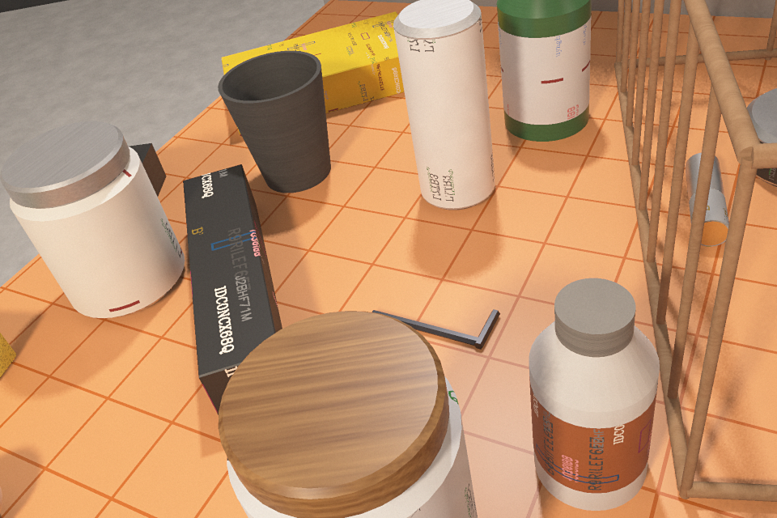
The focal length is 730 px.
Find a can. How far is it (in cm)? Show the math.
Position in the image: (447, 100)
Edge pixels: (407, 107), (487, 101)
Size in the image = sqrt((487 - 407)**2 + (107 - 101)**2) = 80 px
True size ~ 5.0 cm
Distance = focal length * true size / size in the image = 730 * 5.0 / 80 = 45.6 cm
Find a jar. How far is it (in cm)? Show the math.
Position in the image: (94, 218)
Edge pixels: (48, 130), (138, 310)
Size in the image = sqrt((138 - 48)**2 + (310 - 130)**2) = 201 px
True size ~ 12.6 cm
Distance = focal length * true size / size in the image = 730 * 12.6 / 201 = 45.8 cm
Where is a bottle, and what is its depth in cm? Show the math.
Position in the image: (592, 397)
Edge pixels: (530, 394), (655, 394)
Size in the image = 655 - 530 = 125 px
True size ~ 4.9 cm
Distance = focal length * true size / size in the image = 730 * 4.9 / 125 = 28.6 cm
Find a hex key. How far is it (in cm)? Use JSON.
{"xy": [452, 333], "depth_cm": 41.8}
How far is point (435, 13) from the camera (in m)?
0.44
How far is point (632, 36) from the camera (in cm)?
49.1
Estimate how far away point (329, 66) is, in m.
0.63
